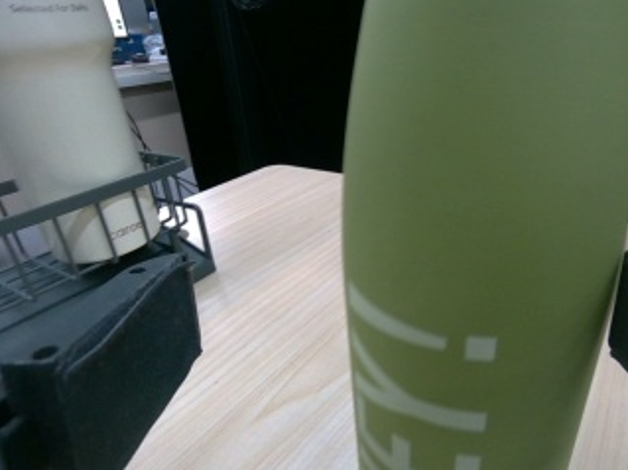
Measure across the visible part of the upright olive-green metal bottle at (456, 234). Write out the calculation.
Physical size ≈ 5.3 cm
Edges: (343, 234), (625, 234)
Size in the image = 625 - 343 = 282 px
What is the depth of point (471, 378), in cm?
8.0
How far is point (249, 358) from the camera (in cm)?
27.6
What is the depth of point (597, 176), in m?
0.069
